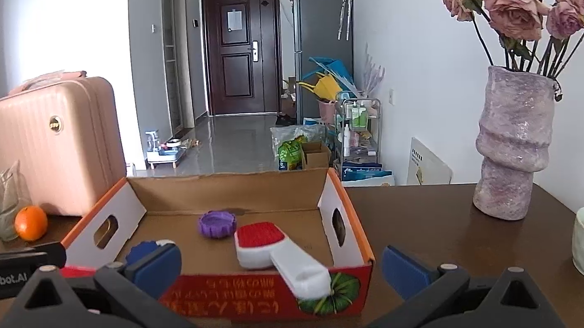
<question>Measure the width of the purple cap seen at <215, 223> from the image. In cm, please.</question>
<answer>Around 5.3 centimeters, I'd say.</answer>
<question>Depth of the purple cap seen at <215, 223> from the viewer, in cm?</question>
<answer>Roughly 41.4 centimeters from the viewpoint.</answer>
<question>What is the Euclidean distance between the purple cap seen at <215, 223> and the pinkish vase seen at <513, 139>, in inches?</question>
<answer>They're about 17.6 inches apart.</answer>
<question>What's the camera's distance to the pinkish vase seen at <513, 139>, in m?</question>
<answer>That's 0.355 meters.</answer>
